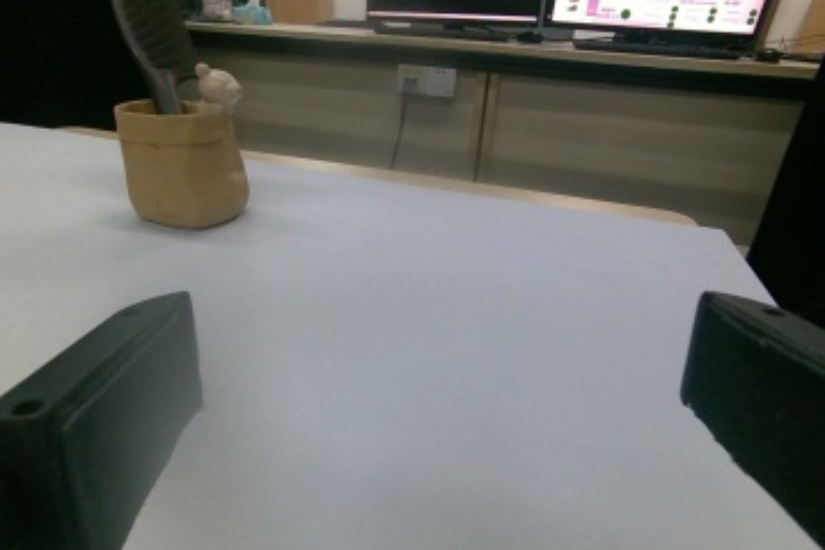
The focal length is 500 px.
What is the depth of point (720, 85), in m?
1.171
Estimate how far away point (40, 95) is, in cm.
121.7
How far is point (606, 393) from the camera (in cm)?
21.6
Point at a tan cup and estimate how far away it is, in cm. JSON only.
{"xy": [179, 147], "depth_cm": 32.4}
